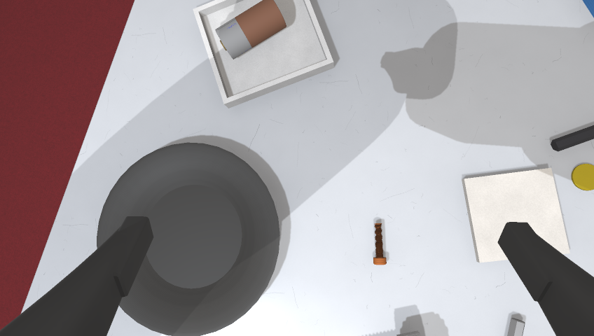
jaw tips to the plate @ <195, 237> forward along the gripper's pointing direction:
14 cm.
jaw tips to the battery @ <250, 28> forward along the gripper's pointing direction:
22 cm.
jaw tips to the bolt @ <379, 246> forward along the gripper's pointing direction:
12 cm.
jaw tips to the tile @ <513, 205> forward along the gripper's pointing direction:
13 cm.
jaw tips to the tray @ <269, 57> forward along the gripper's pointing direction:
23 cm.
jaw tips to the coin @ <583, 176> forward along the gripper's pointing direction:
14 cm.
